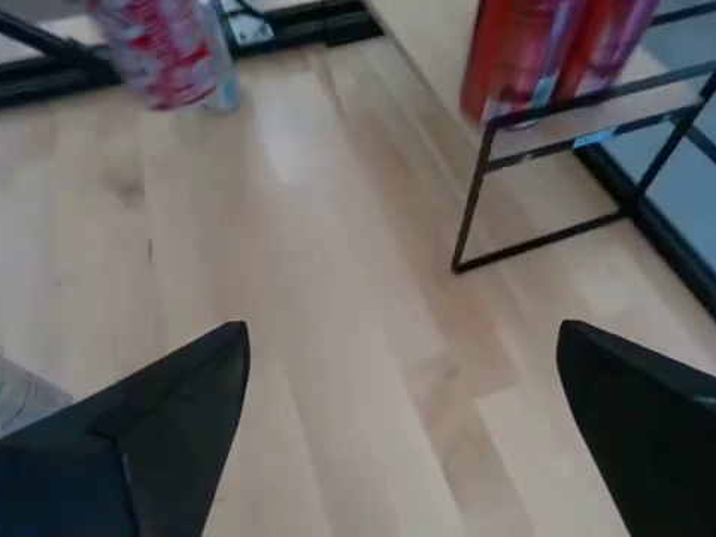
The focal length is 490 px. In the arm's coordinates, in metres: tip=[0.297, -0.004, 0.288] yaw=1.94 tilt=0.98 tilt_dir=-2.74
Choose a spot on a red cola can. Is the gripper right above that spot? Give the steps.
Red cola can: pixel (161, 54)
Where the gripper would land: (390, 530)
Offset right in the image ≈ -0.150 m
Offset up in the image ≈ 0.264 m
Image right, in the arm's axes = (cos(yaw), sin(yaw)) = (cos(1.94), sin(1.94)) = (-0.361, 0.933)
Image up, in the arm's axes = (-sin(yaw), cos(yaw)) = (-0.933, -0.361)
Move = offset right · image right + offset up · image up = -0.150 · (-0.361, 0.933) + 0.264 · (-0.933, -0.361) = (-0.192, -0.235) m
Goal = tip + move = (0.297, -0.004) + (-0.192, -0.235) = (0.105, -0.239) m
Distance to move = √((-0.192)² + (-0.235)²) = 0.303 m
Lined up (within 0.02 m)? 0.303 ≥ 0.02, so no
